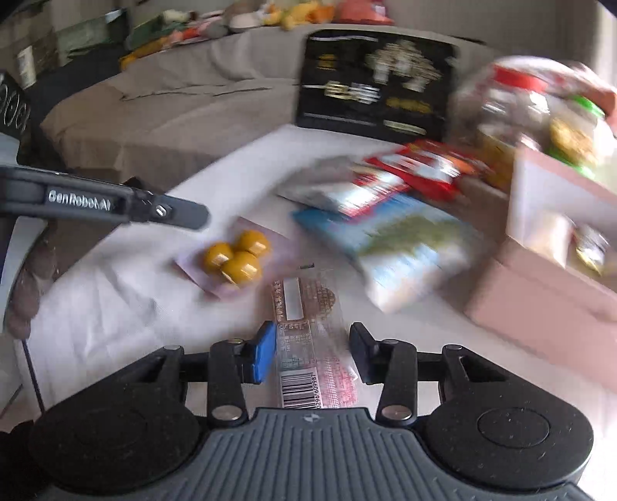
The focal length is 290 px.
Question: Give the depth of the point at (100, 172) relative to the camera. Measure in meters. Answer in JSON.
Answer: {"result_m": 1.019}

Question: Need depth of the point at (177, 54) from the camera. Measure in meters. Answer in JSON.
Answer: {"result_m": 1.151}

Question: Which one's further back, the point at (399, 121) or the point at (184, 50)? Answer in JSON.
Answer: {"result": "point at (184, 50)"}

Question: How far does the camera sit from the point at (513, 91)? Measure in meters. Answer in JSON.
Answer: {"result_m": 0.220}

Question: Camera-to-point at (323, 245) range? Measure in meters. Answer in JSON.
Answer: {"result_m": 0.225}

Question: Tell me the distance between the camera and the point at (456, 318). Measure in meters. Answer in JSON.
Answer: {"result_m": 0.171}

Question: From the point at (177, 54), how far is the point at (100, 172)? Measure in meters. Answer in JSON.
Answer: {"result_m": 0.777}

